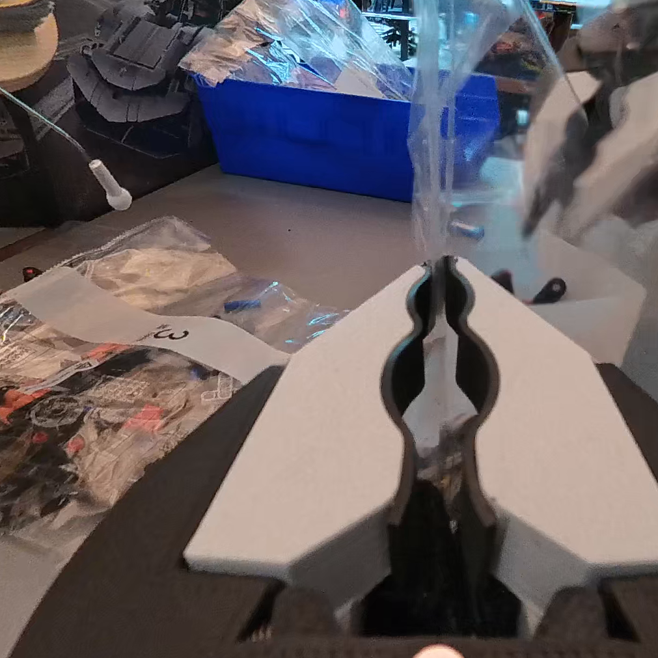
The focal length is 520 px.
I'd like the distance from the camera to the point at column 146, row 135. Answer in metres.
The depth of the point at column 146, row 135 is 0.560 metres.
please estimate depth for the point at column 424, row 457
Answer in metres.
From where the picture was taken, the point at column 424, row 457 is about 0.181 metres away.
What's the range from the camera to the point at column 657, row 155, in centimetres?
The distance between the lens and the point at column 657, row 155 is 19.8 centimetres.
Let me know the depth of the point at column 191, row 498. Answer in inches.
Seen from the camera, the point at column 191, row 498 lies at a depth of 3.0 inches.
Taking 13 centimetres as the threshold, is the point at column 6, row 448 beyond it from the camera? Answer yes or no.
Yes
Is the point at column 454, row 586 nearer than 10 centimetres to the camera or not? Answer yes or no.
No
